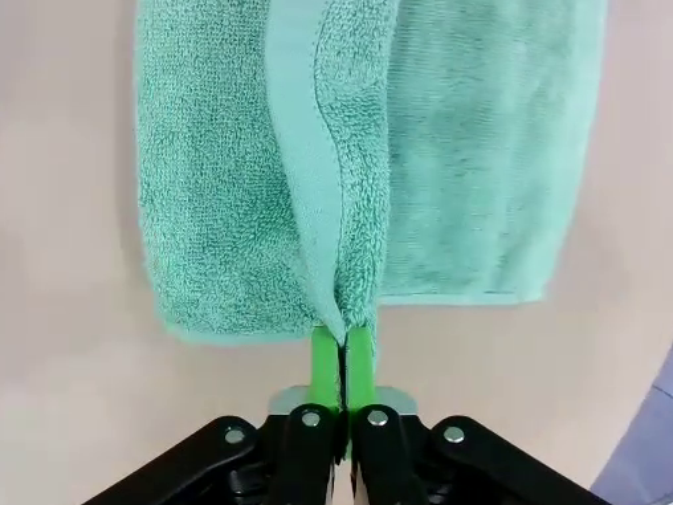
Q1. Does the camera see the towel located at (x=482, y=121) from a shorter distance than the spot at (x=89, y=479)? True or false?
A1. True

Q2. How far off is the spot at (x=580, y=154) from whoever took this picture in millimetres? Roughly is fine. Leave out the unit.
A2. 214

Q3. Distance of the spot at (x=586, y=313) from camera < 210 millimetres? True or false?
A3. False

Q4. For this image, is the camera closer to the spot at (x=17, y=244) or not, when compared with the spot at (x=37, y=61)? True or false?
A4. False

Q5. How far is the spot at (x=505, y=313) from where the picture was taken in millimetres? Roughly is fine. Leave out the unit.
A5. 248

